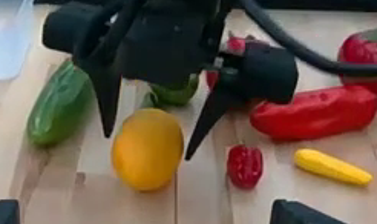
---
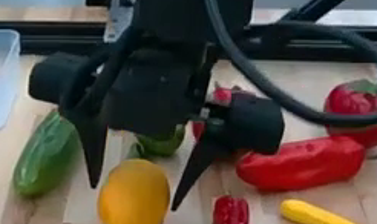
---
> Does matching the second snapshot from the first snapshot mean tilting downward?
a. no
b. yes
a
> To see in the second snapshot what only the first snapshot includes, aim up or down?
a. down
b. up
a
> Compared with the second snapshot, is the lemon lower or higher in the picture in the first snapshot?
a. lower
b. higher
b
